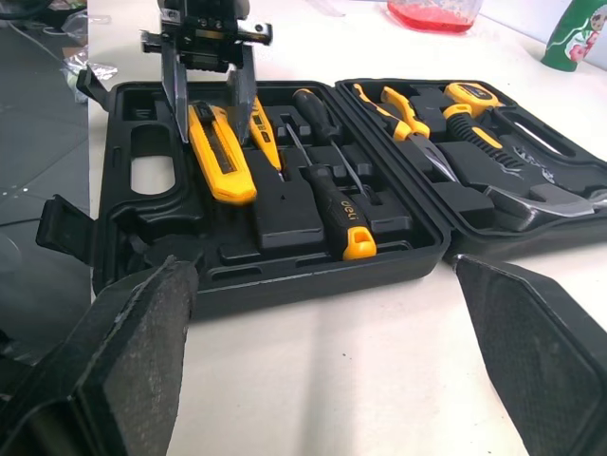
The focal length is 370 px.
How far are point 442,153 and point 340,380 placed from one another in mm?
207

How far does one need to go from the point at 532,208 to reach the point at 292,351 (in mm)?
186

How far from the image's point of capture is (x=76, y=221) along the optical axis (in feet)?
0.572

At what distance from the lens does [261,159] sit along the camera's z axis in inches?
10.38

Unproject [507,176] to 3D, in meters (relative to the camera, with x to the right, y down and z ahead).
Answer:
(0.157, -0.038, 0.287)

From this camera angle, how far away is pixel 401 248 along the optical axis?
0.233 metres

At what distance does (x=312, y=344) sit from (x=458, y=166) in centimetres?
18.3

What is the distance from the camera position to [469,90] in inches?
15.65

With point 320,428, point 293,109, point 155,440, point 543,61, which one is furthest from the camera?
point 543,61

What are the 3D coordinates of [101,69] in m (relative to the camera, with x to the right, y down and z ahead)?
(-0.206, -0.161, 0.388)

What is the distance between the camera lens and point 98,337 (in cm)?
5.9

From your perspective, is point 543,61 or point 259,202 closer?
point 259,202

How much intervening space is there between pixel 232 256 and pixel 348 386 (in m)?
0.086

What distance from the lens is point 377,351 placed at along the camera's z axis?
0.187 m

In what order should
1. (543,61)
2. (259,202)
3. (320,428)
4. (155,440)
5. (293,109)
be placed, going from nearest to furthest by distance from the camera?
1. (155,440)
2. (320,428)
3. (259,202)
4. (293,109)
5. (543,61)

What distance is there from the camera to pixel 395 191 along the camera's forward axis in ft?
0.823

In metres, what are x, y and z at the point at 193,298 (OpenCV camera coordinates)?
(-0.029, 0.019, 0.100)

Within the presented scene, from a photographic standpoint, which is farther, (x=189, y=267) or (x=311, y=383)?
(x=311, y=383)

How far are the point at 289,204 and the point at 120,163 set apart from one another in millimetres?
104

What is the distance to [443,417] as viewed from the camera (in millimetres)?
167

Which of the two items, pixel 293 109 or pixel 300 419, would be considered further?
pixel 293 109

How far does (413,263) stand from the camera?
8.17 inches

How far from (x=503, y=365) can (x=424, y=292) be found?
0.461ft
